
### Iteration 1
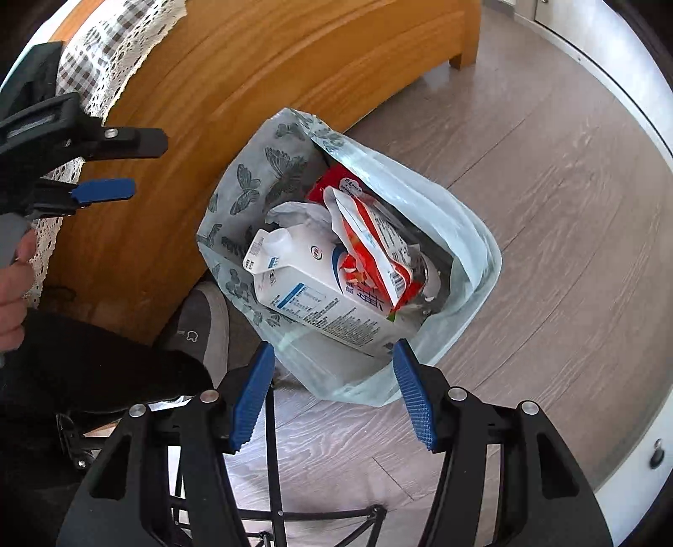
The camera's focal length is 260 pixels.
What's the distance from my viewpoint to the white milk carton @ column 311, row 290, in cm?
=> 25.2 cm
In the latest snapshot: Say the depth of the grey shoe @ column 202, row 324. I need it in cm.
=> 45.8 cm

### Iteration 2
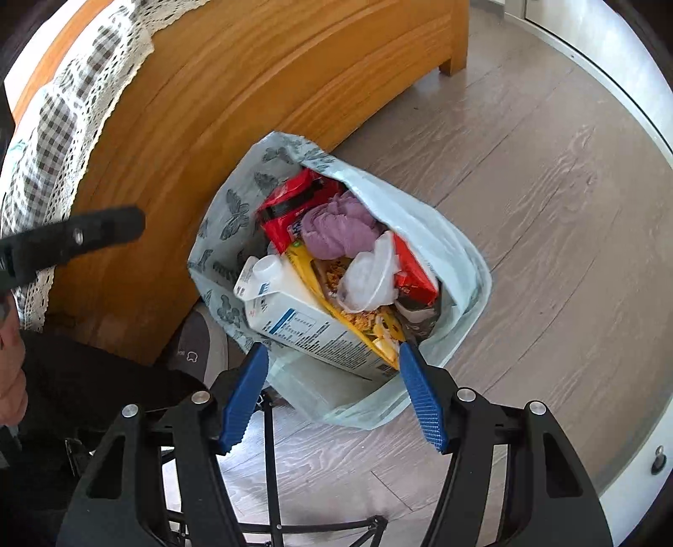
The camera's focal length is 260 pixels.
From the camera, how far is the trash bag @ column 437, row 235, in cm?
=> 20.0 cm
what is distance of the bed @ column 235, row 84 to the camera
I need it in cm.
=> 20.2 cm
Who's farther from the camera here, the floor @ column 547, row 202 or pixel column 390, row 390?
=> the floor @ column 547, row 202
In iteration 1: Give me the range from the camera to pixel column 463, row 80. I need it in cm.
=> 39.9 cm
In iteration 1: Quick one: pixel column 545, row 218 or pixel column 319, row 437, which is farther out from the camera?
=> pixel column 319, row 437
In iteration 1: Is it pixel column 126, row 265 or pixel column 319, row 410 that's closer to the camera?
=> pixel column 126, row 265
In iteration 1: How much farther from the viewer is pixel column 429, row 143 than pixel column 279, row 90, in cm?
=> 16.2 cm
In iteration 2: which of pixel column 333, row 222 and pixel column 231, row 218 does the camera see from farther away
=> pixel column 231, row 218
